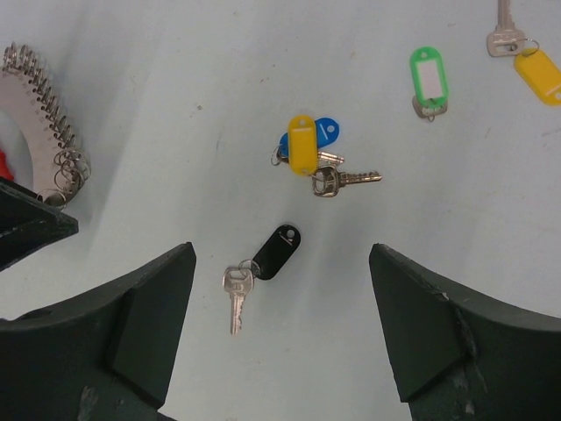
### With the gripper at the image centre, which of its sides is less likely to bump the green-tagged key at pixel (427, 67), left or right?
Left.

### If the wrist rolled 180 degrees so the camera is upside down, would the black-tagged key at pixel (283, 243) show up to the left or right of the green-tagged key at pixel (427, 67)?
Right.

